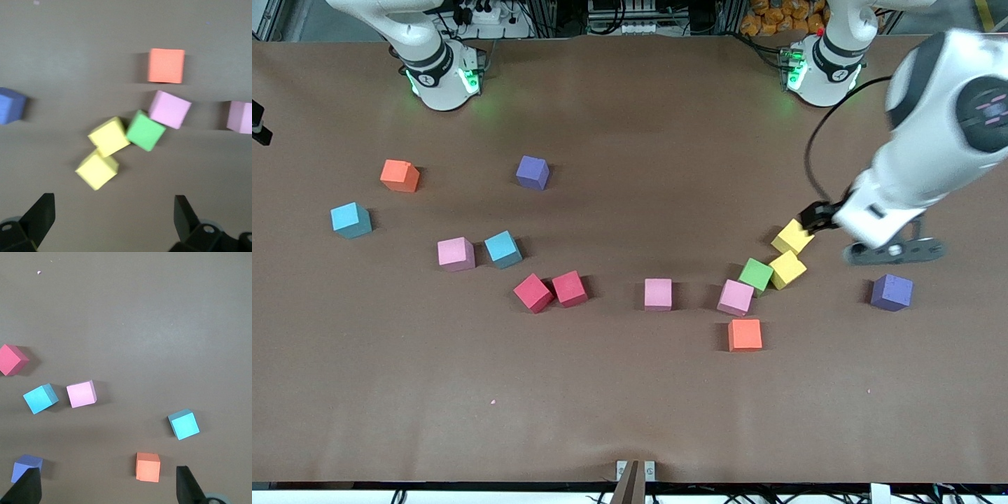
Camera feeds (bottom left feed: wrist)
Q1. Looking at the picture, what's the actual width of the orange block near [147, 467]?
A) 6.7 cm B) 3.4 cm
A1. A) 6.7 cm

Q2. Camera-to-orange block near [147, 467] range?
A) 63.0 cm B) 178.7 cm C) 106.1 cm D) 300.9 cm
A2. A) 63.0 cm

